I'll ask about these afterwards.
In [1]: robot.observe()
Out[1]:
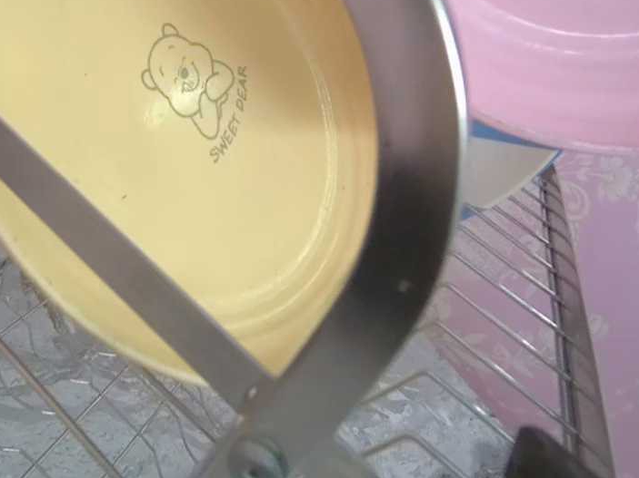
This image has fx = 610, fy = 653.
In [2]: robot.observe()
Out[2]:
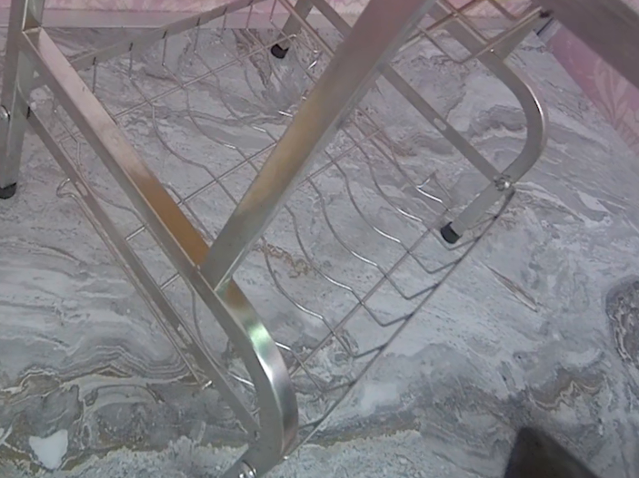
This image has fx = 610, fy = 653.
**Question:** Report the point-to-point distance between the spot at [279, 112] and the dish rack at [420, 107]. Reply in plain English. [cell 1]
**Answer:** Approximately 137 millimeters.

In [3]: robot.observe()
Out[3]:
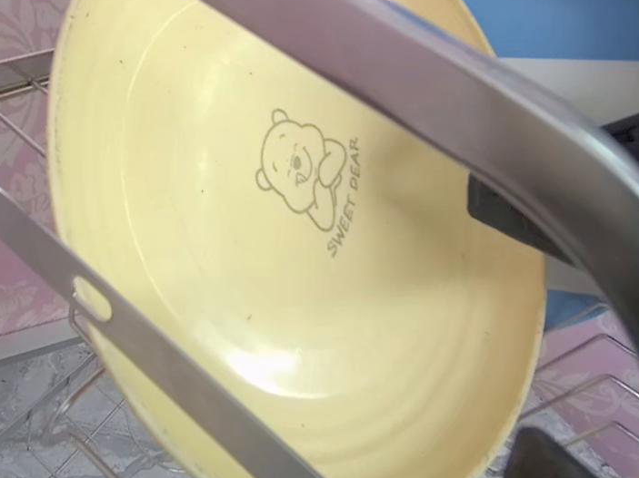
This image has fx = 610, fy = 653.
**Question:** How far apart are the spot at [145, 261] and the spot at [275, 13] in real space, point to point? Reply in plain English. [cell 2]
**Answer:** That's roughly 322 millimeters.

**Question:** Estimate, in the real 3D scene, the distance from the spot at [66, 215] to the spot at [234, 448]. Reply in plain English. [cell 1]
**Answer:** roughly 53 millimeters

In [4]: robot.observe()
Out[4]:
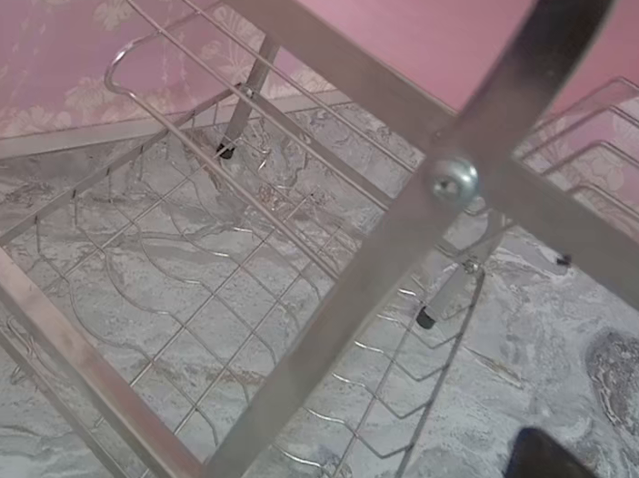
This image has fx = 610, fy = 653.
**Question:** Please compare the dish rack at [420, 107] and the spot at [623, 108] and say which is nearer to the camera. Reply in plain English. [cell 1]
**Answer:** The dish rack at [420, 107] is closest.

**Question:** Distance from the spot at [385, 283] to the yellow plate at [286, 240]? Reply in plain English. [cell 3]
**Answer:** Roughly 41 millimeters in a straight line.

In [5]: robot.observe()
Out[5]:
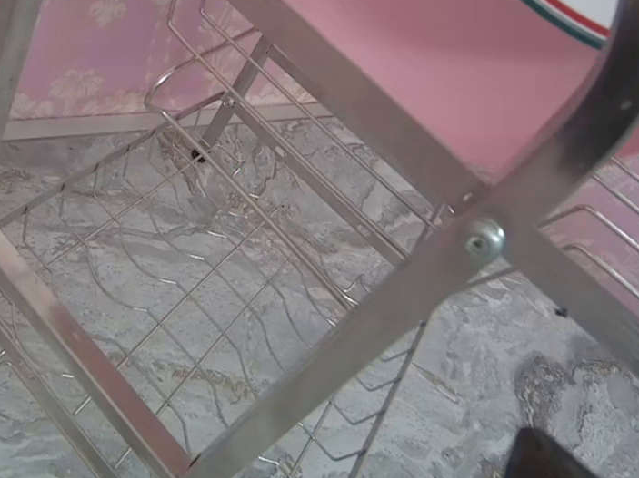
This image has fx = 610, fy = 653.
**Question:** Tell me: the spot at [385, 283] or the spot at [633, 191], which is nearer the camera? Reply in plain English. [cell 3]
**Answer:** It's the spot at [633, 191].

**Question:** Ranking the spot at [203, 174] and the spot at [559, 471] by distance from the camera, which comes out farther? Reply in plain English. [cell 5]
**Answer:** That would be the spot at [203, 174].

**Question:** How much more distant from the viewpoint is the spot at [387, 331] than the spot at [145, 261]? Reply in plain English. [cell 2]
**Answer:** Estimated 78 millimeters.

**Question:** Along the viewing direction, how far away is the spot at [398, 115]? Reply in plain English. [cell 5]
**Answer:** About 166 millimeters from the camera.

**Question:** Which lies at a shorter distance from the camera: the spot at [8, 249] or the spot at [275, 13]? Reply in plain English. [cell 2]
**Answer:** Going with the spot at [8, 249].

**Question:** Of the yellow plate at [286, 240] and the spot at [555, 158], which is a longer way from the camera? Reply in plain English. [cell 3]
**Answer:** The yellow plate at [286, 240] sits farther back.

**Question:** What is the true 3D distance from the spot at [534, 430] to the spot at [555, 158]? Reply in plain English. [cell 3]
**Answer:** They're about 45 millimeters apart.

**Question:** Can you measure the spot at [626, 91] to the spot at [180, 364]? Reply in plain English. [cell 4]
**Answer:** Roughly 329 millimeters in a straight line.

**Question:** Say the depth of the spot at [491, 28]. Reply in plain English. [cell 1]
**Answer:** The camera is 215 millimeters from the spot at [491, 28].

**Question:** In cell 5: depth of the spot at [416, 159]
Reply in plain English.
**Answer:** That's 169 millimeters.

